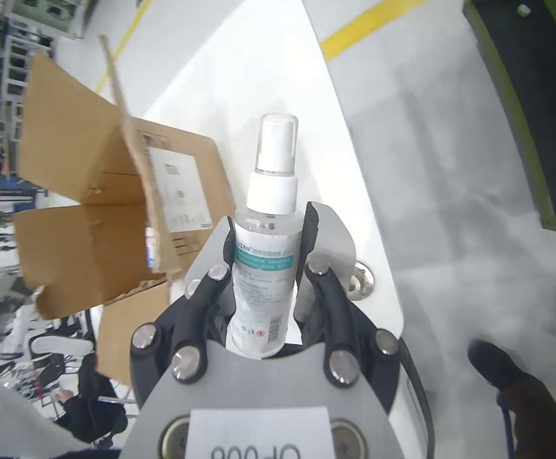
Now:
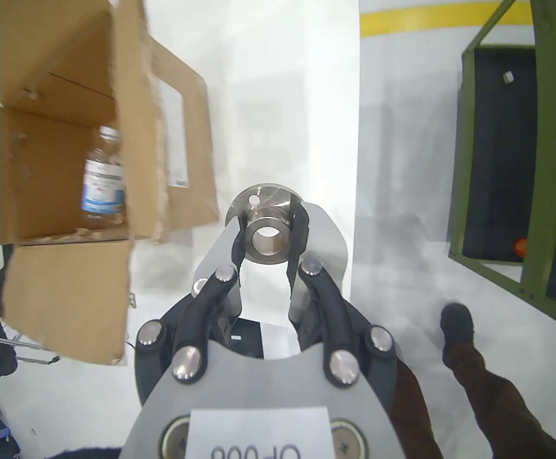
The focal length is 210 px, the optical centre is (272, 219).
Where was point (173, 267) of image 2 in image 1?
hidden
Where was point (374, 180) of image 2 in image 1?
[419, 169]
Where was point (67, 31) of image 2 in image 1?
[103, 140]
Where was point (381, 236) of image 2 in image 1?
[450, 226]
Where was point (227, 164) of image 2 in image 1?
[246, 200]
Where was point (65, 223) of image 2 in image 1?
[140, 282]
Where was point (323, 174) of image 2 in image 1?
[327, 180]
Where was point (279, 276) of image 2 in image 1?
hidden
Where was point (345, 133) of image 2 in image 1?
[336, 135]
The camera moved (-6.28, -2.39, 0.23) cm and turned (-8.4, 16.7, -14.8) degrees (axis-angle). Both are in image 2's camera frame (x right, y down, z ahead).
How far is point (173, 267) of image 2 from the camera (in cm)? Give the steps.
Match in image 1: hidden, so can't triangulate
Depth by eye ≈ 40.2 cm
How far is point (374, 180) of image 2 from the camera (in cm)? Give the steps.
Match in image 1: (419, 169)
Lens distortion: too large to triangulate
Depth by eye ≈ 82.3 cm
